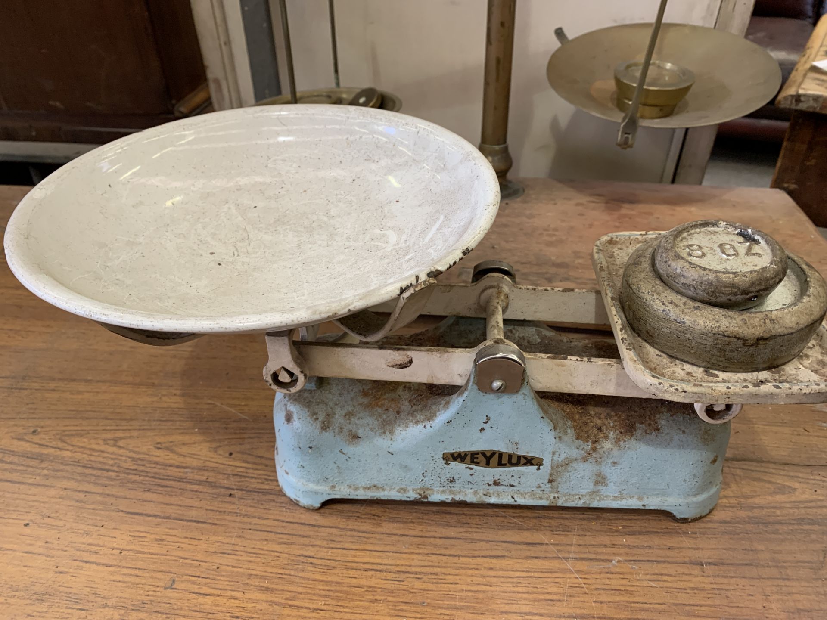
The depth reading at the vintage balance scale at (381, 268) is 42.4 centimeters.
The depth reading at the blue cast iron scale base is 43.4 centimeters.
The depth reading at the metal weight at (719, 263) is 40.3 centimeters.
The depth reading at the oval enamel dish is 47.7 centimeters.
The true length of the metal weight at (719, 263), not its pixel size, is 6.2 centimeters.
